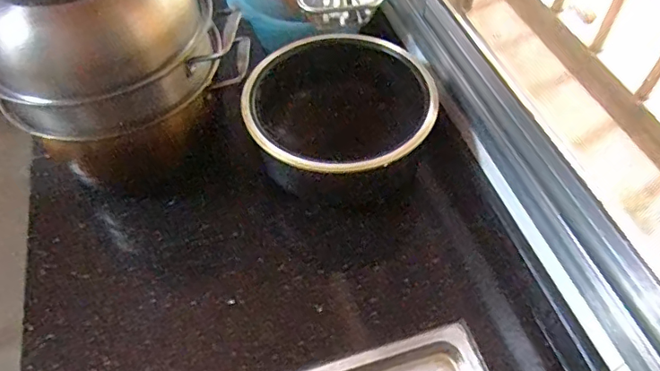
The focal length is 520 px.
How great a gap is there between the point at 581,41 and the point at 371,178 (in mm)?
354

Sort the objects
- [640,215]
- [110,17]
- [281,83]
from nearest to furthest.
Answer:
1. [110,17]
2. [640,215]
3. [281,83]

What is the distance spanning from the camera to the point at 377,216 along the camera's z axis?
2.174ft

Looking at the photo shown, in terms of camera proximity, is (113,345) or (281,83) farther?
(281,83)

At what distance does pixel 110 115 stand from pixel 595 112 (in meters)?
0.585

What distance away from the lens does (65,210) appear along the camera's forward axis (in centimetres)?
69.1

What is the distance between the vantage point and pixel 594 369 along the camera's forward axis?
533mm

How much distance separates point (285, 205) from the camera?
670 mm

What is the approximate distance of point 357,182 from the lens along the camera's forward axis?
0.674 m

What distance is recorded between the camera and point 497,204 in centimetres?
63.2

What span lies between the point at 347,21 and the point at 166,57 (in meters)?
0.280

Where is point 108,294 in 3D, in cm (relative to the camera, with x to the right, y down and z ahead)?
(-27.0, 13.3, 63.4)

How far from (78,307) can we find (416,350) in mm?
403

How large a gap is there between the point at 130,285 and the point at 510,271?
0.458 m

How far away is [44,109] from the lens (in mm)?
546

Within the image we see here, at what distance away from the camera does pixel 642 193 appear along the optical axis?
58.9 centimetres

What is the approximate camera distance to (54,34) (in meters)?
0.507

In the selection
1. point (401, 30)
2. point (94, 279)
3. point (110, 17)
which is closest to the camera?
point (110, 17)

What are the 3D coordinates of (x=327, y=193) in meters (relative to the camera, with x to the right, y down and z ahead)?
(-0.003, 0.010, 0.669)

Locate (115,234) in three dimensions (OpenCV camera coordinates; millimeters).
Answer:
(-281, 64, 678)

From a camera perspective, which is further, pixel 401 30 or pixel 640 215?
pixel 401 30

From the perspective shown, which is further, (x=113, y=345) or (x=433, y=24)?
(x=433, y=24)

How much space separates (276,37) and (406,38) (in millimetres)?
198
